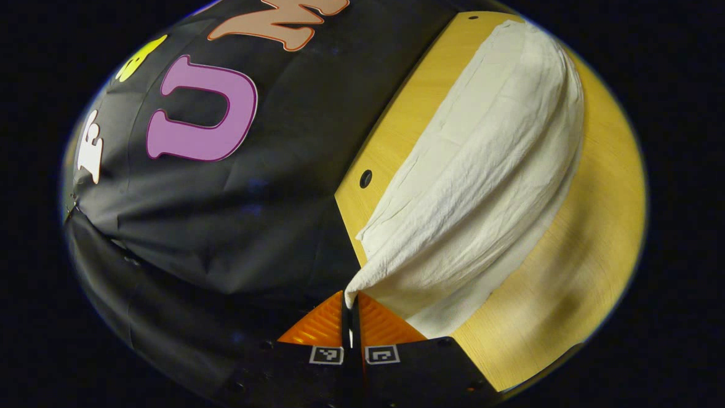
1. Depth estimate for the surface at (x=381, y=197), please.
0.451m
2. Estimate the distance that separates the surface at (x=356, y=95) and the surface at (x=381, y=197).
0.328m
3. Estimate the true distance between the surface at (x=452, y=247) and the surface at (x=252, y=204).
0.528m
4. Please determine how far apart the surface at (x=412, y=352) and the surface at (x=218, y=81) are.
0.571m
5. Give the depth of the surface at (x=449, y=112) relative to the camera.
0.321m
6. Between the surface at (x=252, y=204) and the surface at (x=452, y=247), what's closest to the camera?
the surface at (x=452, y=247)
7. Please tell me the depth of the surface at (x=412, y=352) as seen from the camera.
0.055m
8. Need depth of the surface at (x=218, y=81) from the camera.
0.276m
